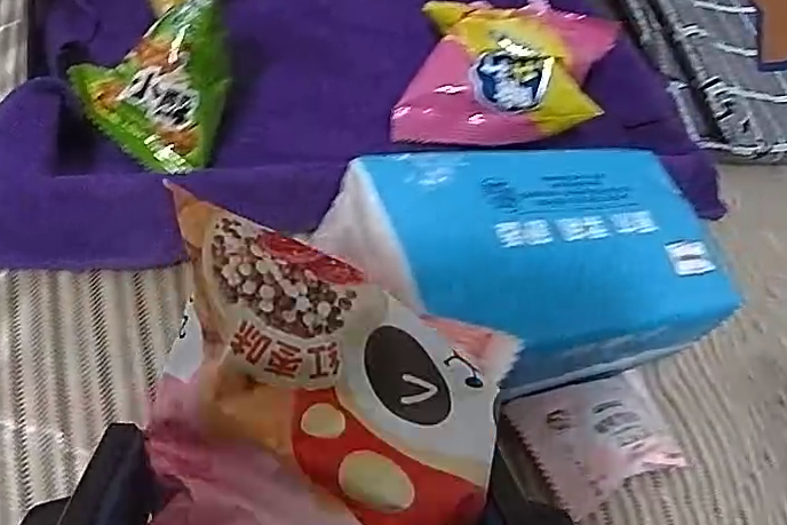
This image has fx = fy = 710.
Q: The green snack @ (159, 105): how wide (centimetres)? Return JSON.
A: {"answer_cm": 5.9}
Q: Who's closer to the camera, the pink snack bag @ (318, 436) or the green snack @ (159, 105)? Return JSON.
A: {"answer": "pink snack bag"}
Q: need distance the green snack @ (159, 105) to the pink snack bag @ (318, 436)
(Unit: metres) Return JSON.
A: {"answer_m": 0.206}
